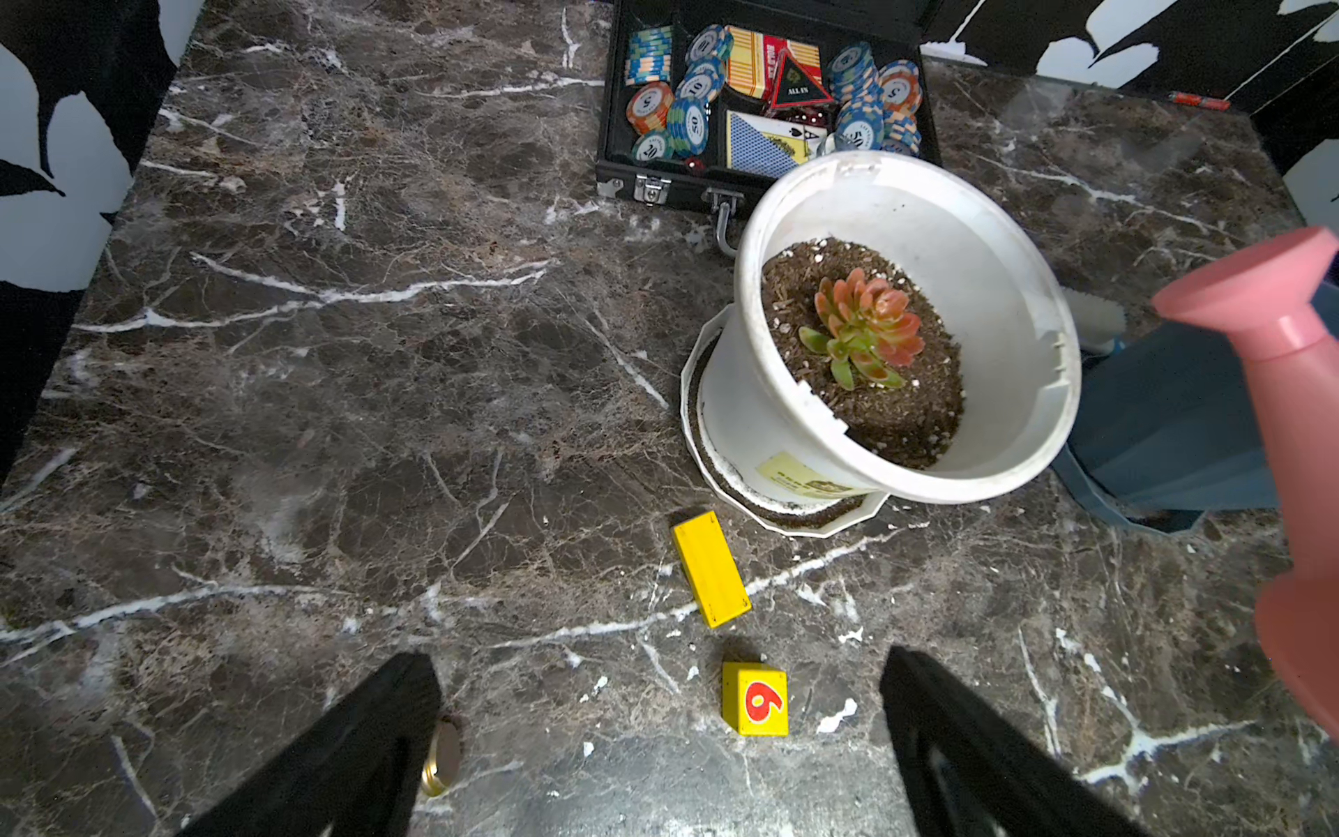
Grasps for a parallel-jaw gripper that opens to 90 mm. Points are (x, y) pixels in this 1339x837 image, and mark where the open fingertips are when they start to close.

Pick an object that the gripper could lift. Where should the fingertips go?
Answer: [[706, 692], [789, 692]]

